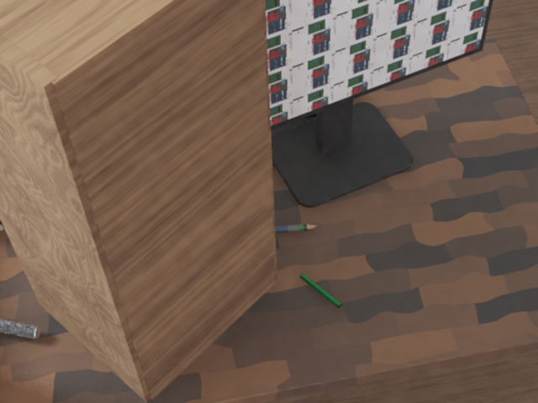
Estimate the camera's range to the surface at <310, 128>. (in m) 1.60 m
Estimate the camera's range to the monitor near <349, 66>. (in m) 1.40 m
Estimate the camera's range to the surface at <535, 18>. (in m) 2.90 m
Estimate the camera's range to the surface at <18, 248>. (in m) 1.27 m
